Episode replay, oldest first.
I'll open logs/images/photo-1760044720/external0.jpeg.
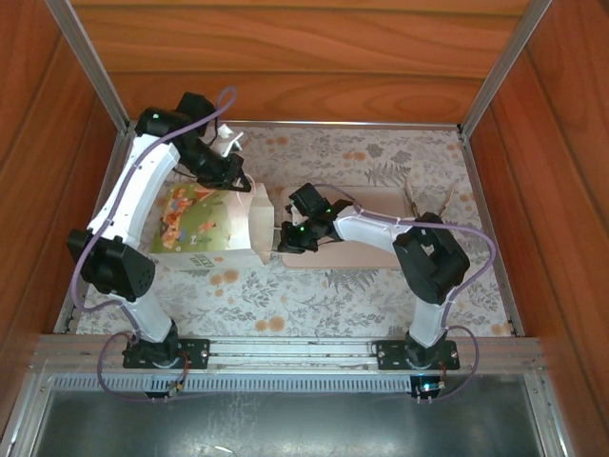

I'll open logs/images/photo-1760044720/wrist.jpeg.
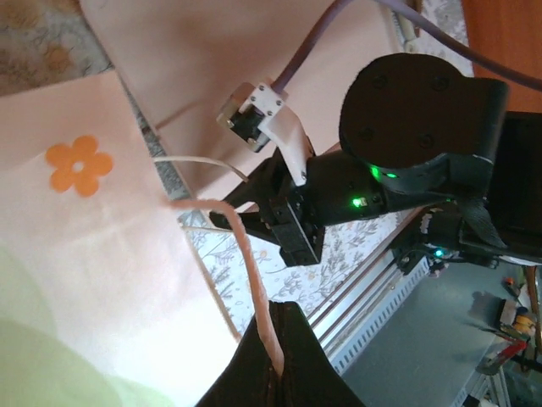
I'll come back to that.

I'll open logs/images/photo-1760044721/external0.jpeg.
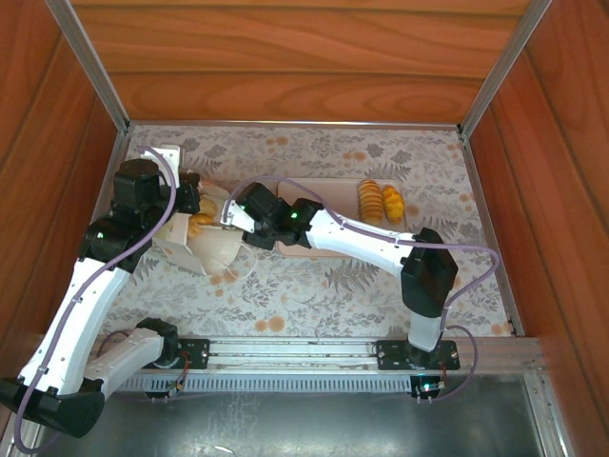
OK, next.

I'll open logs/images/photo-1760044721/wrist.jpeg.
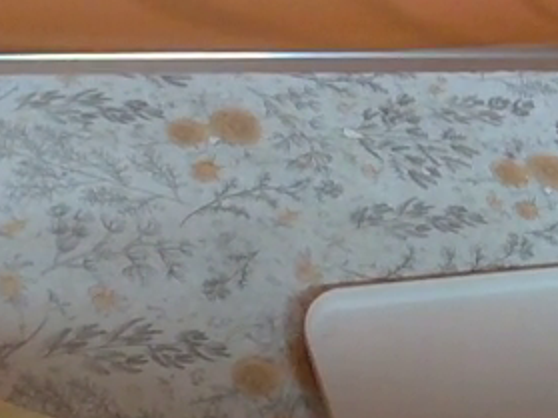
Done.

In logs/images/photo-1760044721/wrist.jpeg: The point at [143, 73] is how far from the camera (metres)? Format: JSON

{"value_m": 0.614}

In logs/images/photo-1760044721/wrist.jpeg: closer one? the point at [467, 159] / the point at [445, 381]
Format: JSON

{"value": "point at [445, 381]"}

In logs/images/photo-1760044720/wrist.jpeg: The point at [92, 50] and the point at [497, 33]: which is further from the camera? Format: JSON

{"value": "point at [497, 33]"}

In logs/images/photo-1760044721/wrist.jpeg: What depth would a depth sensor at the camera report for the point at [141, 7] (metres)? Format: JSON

{"value_m": 0.620}

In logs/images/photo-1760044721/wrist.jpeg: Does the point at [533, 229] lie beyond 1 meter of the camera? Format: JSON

{"value": false}

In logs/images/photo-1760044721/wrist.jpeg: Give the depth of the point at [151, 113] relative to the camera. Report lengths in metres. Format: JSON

{"value_m": 0.586}

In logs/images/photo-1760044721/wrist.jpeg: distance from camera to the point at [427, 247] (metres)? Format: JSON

{"value_m": 0.565}

